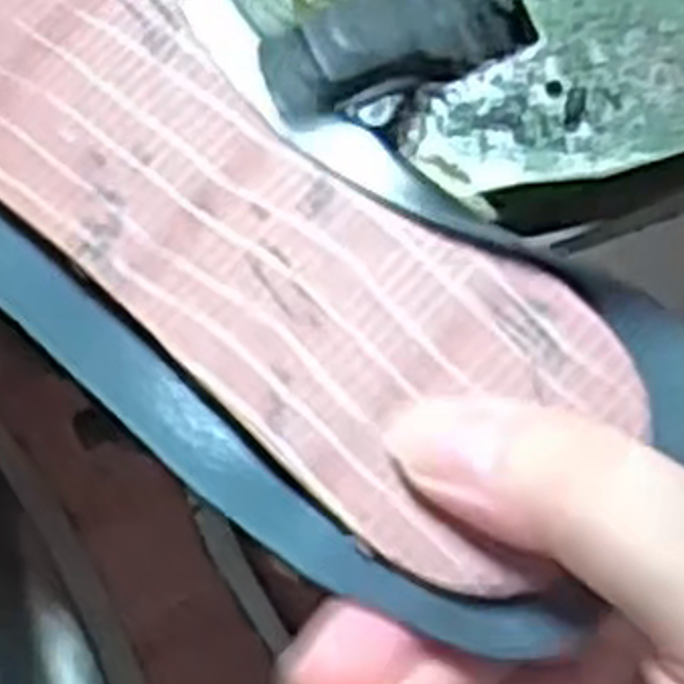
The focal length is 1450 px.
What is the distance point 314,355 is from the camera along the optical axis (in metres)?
0.24

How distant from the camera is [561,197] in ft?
0.84

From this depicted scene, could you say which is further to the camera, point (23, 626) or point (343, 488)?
point (23, 626)

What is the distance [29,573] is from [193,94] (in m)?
0.20

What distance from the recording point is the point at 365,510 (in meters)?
0.23

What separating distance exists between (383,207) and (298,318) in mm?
23

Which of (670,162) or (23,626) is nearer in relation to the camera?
(670,162)

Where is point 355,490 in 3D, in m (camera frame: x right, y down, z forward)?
(0.002, 0.024, 0.232)

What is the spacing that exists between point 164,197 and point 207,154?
10 mm

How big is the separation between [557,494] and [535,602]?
0.083 ft

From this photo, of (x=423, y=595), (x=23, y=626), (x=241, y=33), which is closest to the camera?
(x=423, y=595)

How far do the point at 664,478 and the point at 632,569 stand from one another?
14 mm

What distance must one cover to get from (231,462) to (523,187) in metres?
0.07

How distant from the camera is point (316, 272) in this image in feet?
0.79

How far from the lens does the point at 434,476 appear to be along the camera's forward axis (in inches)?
8.86

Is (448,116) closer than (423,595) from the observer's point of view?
No

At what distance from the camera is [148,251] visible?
0.24m

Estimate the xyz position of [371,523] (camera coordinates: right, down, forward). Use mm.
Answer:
(5, 29, 230)

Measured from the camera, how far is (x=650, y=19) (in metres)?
0.26

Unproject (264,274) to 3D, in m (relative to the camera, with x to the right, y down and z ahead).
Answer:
(-0.013, -0.011, 0.240)

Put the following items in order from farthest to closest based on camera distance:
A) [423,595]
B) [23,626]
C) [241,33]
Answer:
[23,626] > [241,33] > [423,595]

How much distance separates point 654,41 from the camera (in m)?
0.25

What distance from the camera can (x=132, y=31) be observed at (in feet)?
0.83
